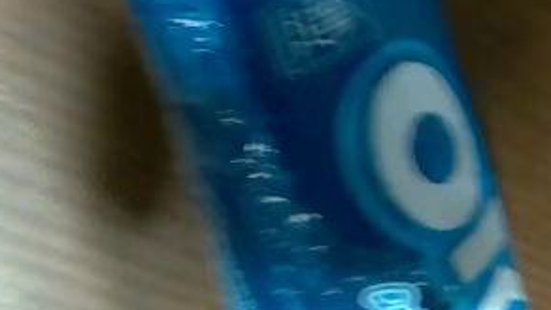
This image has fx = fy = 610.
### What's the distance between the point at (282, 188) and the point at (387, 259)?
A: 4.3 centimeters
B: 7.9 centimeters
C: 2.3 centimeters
C

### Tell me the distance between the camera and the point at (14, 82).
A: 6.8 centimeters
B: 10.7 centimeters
B

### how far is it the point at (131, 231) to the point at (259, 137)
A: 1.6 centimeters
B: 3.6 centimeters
B

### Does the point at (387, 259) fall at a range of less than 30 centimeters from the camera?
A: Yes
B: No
A

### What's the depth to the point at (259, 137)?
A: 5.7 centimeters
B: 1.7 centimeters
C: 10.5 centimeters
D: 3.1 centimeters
C

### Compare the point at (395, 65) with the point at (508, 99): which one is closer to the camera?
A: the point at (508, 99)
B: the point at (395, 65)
B

